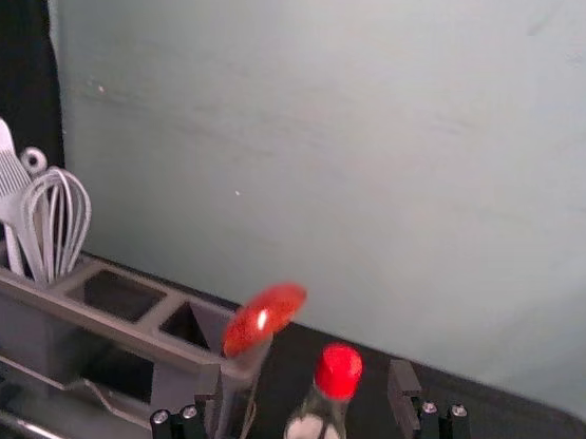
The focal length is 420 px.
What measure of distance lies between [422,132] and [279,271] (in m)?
0.41

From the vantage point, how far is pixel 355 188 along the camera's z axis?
806mm

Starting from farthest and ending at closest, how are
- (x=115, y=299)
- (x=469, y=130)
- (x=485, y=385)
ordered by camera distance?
(x=469, y=130) > (x=485, y=385) > (x=115, y=299)

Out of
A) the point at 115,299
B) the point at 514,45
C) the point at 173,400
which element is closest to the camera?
the point at 173,400

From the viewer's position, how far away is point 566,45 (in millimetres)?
650

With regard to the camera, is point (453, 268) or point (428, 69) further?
point (453, 268)

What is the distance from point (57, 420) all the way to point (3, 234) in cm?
37.9

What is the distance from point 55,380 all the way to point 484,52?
2.397 feet

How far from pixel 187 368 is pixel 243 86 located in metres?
0.62

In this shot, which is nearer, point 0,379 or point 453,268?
point 0,379

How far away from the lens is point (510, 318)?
842mm

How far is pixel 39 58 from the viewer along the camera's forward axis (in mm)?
783

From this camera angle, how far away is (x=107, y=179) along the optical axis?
0.91 m

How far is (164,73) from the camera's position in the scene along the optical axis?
79.8 centimetres

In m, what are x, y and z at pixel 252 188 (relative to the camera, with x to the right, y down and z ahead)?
(-0.082, -0.063, 0.849)

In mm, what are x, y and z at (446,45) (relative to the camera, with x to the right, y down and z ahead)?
(248, -282, 683)

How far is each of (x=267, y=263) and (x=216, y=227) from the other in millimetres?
135

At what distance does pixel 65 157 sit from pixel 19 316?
2.317 feet

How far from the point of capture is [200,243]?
0.92 m

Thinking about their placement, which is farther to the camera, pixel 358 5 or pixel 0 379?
pixel 358 5

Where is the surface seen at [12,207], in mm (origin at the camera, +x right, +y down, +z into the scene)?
(-199, -9, 285)

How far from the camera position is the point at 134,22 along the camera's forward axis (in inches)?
30.47

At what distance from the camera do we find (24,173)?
29.4 centimetres
